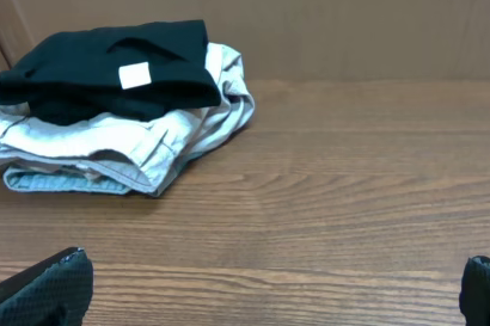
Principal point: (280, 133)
Locate the small tag relative to the gripper fingertips. Express the answer as x, y, z in cm on the camera axes x forward, y left, z up. 26.4, 13.2, 9.0
